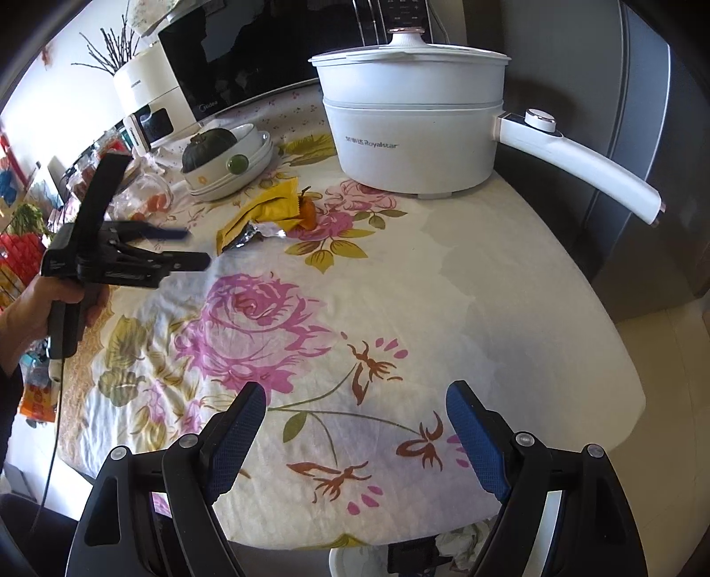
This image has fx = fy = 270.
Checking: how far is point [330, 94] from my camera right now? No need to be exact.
23cm
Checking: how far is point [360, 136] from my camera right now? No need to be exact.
24cm
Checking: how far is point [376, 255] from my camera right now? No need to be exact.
26cm
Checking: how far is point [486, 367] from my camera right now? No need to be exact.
18cm
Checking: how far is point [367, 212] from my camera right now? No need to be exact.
30cm
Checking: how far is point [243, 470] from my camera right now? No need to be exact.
16cm
